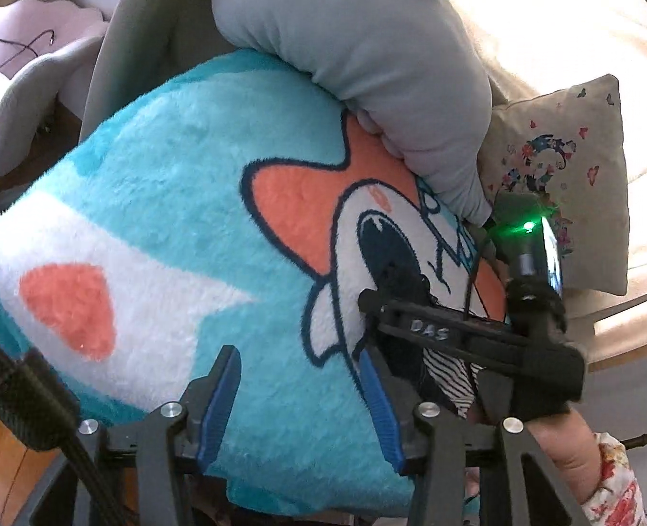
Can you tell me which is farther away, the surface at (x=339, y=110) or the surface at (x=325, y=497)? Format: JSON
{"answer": "surface at (x=339, y=110)"}
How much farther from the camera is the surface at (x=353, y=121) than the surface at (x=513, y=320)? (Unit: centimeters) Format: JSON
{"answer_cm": 21.8}
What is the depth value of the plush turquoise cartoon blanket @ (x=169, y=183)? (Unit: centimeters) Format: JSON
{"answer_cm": 15.1}
